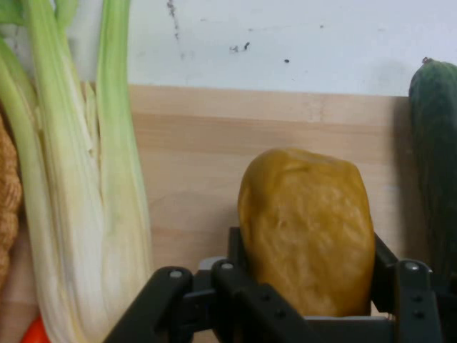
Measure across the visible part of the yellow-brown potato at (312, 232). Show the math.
True size ≈ 4.6 cm
Opposite edges: (241, 232), (373, 232)
Size in pixels = 373 - 241 = 132 px
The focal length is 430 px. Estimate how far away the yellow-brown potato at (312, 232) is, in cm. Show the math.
Distance = focal length × true size / size in pixels = 430 × 4.6 / 132 = 15.0 cm
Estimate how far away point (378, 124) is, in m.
0.251
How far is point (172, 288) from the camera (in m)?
0.122
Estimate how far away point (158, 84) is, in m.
0.283
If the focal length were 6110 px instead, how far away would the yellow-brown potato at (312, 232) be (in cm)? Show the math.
Distance = focal length × true size / size in pixels = 6110 × 4.6 / 132 = 212.9 cm
